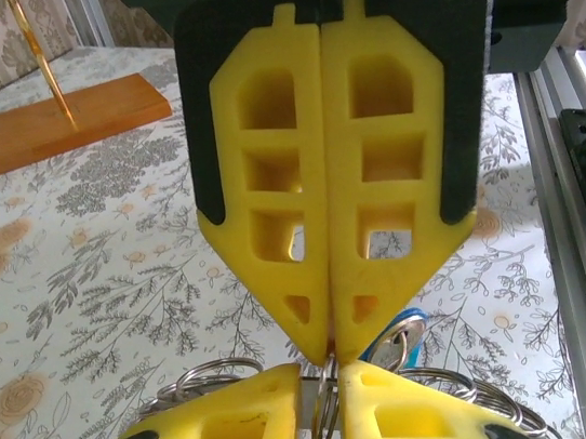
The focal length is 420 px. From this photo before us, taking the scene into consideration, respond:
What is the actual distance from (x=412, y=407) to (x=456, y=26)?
0.205 feet

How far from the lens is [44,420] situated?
0.242 metres

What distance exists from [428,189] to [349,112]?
0.73 inches

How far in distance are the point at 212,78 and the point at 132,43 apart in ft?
2.694

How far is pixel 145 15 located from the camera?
0.746m

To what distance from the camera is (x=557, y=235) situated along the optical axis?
12.41 inches

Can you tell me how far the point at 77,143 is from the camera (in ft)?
1.565

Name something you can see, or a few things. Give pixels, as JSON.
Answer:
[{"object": "blue tag", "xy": [400, 341]}, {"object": "thin wire keyring", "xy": [330, 400]}]

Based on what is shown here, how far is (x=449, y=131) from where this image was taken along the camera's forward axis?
67 millimetres

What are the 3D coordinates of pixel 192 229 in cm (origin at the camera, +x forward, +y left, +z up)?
(35.6, 8.3, -0.9)

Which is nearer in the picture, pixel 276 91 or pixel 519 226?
pixel 276 91

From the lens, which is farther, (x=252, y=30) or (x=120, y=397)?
(x=120, y=397)

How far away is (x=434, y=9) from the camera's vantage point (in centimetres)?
6.5

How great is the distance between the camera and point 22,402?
252 mm

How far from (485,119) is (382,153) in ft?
1.418

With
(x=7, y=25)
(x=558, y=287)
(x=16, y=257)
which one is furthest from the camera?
(x=7, y=25)

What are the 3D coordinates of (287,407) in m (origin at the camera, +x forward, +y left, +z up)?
(0.071, 0.001, -0.032)

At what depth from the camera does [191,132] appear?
0.079 m
